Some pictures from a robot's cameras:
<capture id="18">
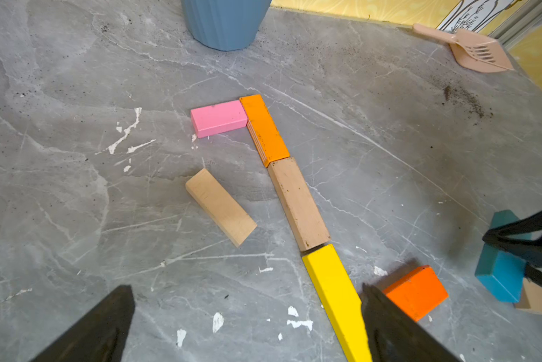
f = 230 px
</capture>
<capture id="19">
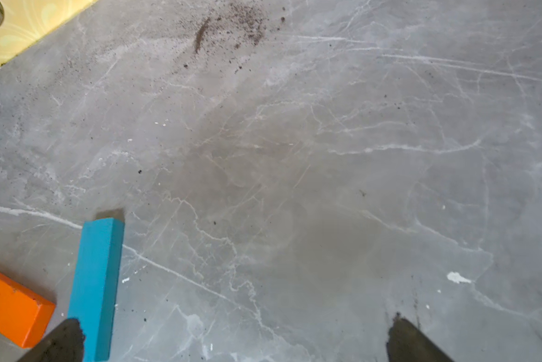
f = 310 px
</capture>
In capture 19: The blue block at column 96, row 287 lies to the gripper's left.
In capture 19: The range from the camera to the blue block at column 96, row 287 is 22 cm.
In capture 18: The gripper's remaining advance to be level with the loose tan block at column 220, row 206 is 12 cm.
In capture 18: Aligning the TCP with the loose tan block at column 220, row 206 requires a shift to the left.
